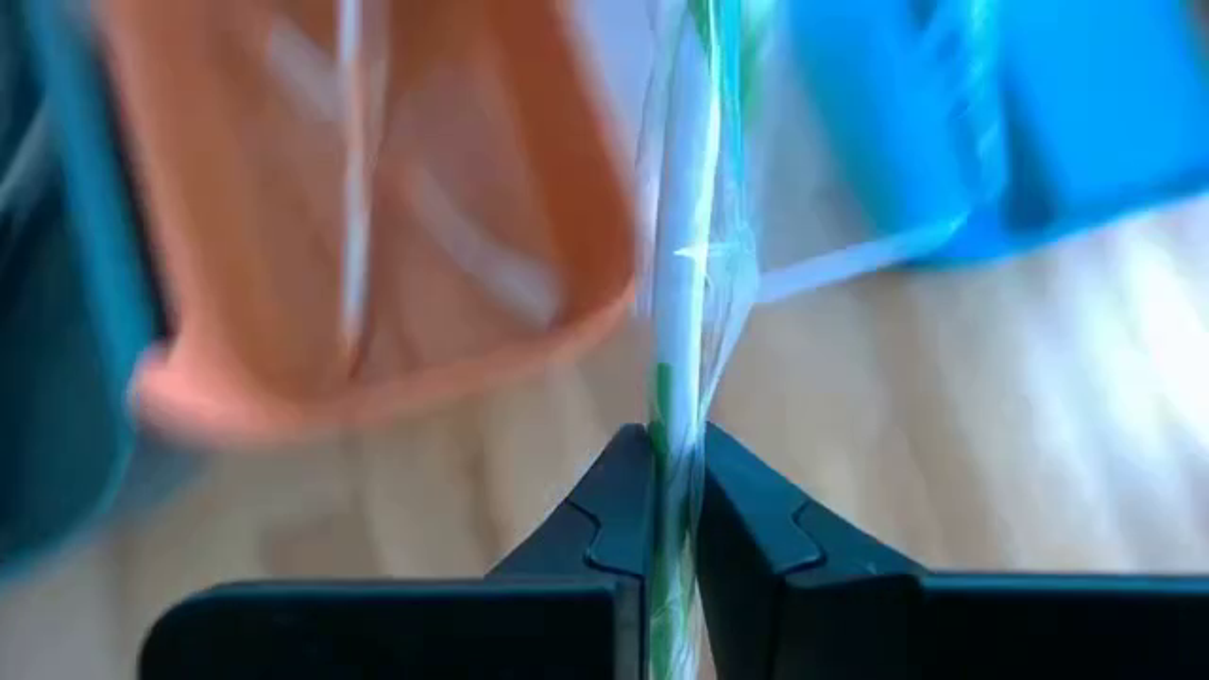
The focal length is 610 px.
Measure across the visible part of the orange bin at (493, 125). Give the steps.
True size ≈ 14.5 cm
Edges: (149, 224), (619, 181)
Size in pixels = √((619 − 149)² + (224 − 181)²) = 472 px
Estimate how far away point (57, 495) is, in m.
0.205
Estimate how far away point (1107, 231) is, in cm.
31.1
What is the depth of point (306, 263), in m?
0.234
